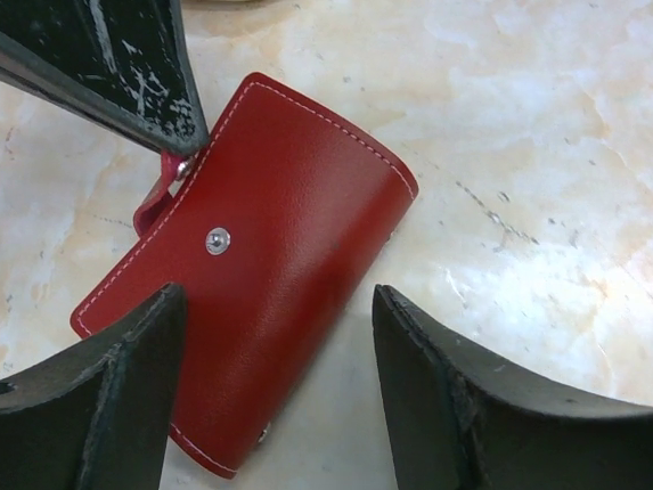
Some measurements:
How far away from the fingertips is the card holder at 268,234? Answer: 0.020 metres
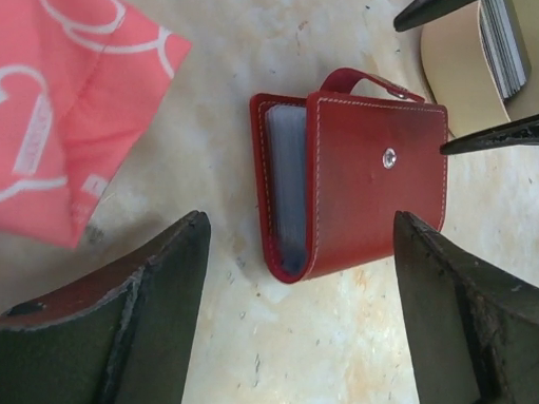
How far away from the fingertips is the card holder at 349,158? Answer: 0.041 metres
